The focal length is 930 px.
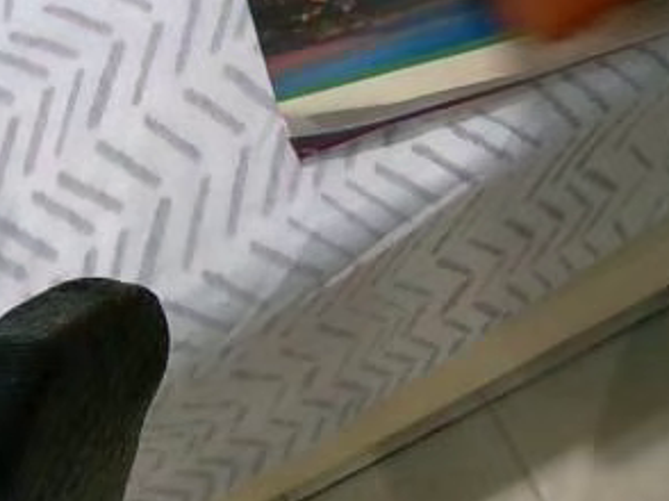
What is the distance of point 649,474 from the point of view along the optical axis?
0.73m

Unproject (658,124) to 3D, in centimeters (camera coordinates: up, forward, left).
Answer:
(5.5, 39.0, -14.1)

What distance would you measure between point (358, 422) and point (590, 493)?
0.27 meters

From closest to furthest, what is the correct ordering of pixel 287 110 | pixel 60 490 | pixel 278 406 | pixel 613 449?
pixel 60 490, pixel 287 110, pixel 278 406, pixel 613 449

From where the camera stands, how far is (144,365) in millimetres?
102

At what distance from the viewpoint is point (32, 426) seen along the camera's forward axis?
2.74 inches

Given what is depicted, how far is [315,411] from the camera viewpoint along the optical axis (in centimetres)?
48.0

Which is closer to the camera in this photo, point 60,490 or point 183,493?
point 60,490

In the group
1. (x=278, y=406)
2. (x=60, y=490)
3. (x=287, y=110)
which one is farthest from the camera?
(x=278, y=406)

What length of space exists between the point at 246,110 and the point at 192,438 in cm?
16.1

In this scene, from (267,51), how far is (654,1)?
0.505 ft

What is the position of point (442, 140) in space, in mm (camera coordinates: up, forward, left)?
(44, 363, -43)

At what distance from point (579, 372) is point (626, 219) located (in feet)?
1.09

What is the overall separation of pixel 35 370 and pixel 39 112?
1.080 feet

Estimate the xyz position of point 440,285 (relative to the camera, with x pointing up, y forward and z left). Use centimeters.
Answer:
(-1.6, 42.3, -4.9)

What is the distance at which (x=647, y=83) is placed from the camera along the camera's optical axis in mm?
360

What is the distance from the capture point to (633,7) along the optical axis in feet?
1.16

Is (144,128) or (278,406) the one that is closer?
(144,128)

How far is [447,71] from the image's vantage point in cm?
35.7

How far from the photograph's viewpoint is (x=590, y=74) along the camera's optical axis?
358 mm

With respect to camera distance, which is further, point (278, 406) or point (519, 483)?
point (519, 483)

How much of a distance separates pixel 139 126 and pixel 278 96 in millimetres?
58

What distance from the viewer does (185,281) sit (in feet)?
1.19
